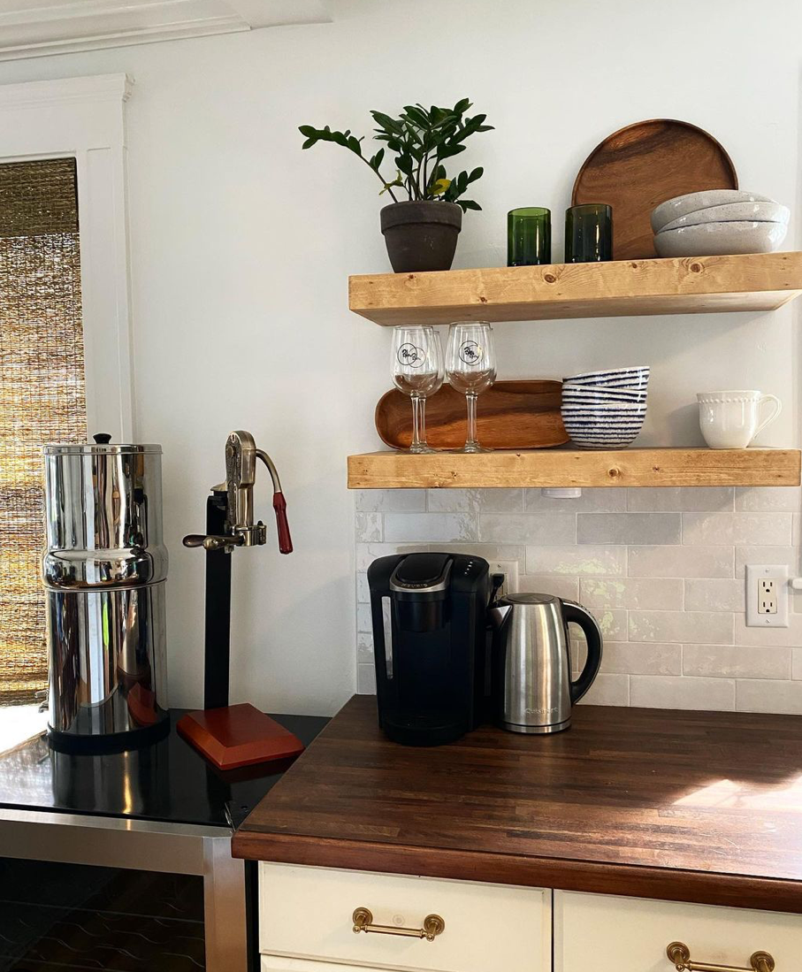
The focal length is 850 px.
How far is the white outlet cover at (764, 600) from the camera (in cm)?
171.9
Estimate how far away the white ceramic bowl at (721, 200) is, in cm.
149.4
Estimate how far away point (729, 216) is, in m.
1.465
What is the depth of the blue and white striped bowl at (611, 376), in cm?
155.5
